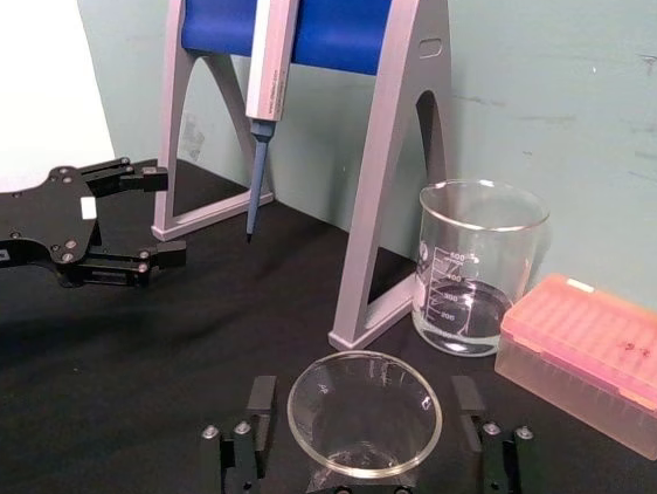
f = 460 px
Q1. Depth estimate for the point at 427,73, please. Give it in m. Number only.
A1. 0.311

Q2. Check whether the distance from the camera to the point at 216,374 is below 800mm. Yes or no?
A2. yes

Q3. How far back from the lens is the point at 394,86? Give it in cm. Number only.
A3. 29.8

